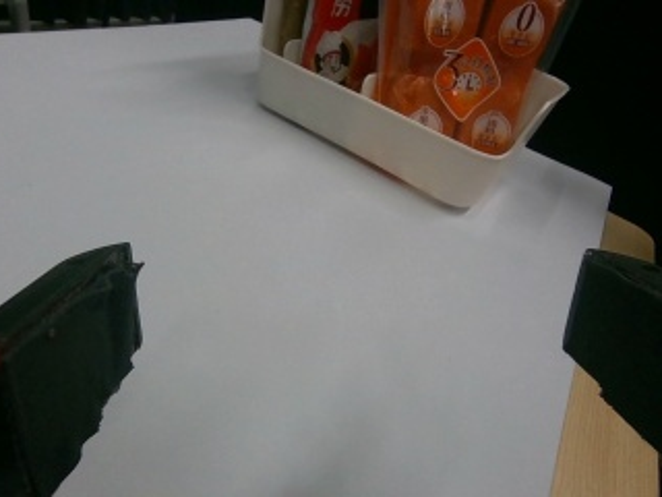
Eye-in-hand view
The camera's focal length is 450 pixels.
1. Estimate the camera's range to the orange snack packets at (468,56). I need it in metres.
0.317 metres or so.
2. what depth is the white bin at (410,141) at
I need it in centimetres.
Looks like 33.0 centimetres.
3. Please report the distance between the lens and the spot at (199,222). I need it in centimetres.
Approximately 25.4 centimetres.
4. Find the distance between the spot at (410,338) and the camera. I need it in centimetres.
23.1 centimetres from the camera.
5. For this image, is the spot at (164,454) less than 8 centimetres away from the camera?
no
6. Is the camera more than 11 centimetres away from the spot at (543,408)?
yes
